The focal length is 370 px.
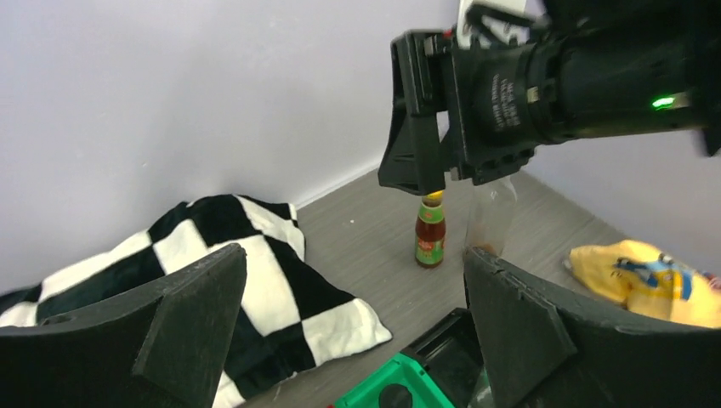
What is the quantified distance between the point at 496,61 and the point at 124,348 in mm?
218

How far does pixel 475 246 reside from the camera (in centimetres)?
62.4

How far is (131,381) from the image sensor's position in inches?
2.89

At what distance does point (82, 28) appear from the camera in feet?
1.556

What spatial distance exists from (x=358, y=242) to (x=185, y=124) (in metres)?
0.381

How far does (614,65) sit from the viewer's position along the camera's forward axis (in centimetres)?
15.4

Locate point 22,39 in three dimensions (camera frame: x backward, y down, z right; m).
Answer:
(-0.450, -0.206, -0.417)

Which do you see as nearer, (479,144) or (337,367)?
(479,144)

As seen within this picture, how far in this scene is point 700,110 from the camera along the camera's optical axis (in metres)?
0.141

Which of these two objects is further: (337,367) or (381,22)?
(381,22)

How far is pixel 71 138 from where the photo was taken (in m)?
0.533

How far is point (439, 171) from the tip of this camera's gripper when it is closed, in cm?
11.5

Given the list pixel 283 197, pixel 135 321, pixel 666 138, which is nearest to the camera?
pixel 135 321

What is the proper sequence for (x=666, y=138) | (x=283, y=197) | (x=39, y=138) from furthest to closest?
(x=283, y=197) > (x=666, y=138) > (x=39, y=138)

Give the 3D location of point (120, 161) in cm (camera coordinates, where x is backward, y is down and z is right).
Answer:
(-58.8, -7.3, -38.7)

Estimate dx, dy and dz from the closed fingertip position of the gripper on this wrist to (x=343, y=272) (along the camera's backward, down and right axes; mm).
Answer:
(-551, 108, -30)

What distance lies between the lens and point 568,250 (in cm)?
68.3

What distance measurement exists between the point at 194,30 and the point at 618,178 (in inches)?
30.29

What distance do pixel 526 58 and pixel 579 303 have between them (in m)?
0.154

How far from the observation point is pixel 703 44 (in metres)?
0.132

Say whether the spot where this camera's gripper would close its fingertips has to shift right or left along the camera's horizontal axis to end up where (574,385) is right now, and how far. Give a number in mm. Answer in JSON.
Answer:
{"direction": "right", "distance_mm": 45}

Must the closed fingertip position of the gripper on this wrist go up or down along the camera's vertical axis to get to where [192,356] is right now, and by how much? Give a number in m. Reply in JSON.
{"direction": "down", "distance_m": 0.024}

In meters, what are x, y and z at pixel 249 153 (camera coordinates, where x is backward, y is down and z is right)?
(-0.711, -0.103, -0.214)

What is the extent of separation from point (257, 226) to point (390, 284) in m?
0.259

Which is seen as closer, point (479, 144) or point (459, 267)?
point (479, 144)

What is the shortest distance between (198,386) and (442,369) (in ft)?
1.723

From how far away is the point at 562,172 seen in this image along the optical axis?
0.776 m
